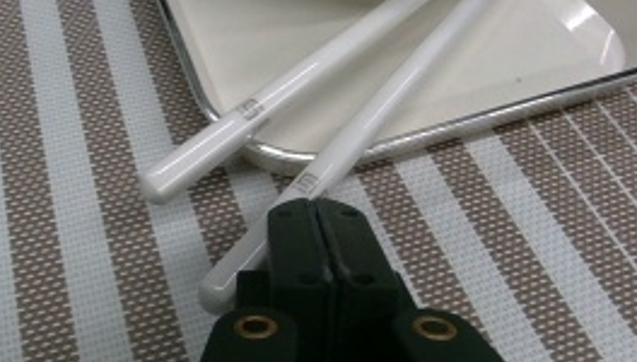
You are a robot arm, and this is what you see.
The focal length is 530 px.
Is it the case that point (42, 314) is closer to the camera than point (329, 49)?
yep

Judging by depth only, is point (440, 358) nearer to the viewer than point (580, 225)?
yep

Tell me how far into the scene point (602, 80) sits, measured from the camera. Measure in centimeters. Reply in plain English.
Roughly 15.7 cm.

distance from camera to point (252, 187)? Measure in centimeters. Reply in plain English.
Its depth is about 13.9 cm.

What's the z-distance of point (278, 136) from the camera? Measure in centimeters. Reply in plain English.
The camera is 14.8 cm from point (278, 136).

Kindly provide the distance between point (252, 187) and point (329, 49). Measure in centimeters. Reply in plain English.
It's about 4.3 cm.

